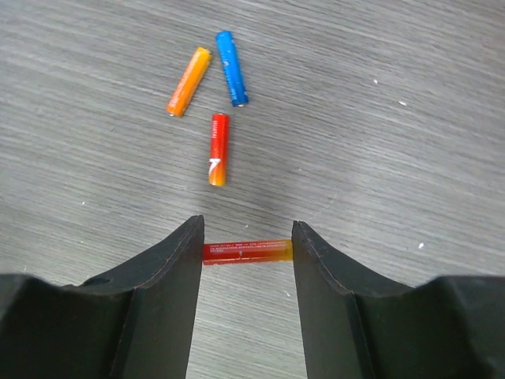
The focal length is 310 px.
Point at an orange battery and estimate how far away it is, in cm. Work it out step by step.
Location: (177, 104)
Edge pixels: (172, 114), (206, 49)
Size in pixels = √((206 − 172)² + (114 − 49)²) = 73 px
Real size ≈ 4.2 cm
Distance from the camera = focal length × real size / size in pixels = 310 × 4.2 / 73 = 17.8 cm
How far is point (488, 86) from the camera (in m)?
0.19
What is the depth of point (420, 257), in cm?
19.8
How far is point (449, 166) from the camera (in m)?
0.19
